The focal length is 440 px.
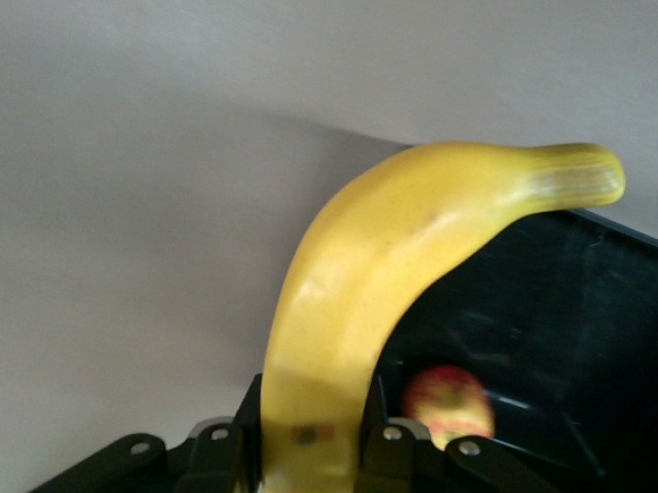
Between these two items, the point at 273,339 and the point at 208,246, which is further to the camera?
the point at 208,246

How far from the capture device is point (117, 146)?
0.350 meters

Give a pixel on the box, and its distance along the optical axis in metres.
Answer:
[590, 311], 0.352 metres

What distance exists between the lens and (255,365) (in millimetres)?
403

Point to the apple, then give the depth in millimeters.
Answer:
[447,402], 324 millimeters

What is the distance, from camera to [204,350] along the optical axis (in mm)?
403

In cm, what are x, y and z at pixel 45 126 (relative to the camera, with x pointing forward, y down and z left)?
(35.0, -9.4, 22.2)

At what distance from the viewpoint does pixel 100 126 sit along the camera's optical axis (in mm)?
346

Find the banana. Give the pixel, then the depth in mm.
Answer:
[363, 302], 117 mm

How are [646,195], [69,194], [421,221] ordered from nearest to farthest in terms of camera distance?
1. [421,221]
2. [646,195]
3. [69,194]

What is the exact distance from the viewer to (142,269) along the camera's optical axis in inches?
15.05

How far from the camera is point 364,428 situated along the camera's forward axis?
12.9cm

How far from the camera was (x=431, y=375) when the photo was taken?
34.7cm

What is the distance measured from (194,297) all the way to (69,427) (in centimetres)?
21.0

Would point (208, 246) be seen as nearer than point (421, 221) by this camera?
No

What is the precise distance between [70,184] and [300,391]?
32.8 centimetres

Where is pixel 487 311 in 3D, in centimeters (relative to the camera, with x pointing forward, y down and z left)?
(36.1, 5.4, -13.2)

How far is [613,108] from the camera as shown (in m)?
0.305

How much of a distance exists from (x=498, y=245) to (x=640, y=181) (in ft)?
0.369

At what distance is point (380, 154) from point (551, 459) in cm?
32.5
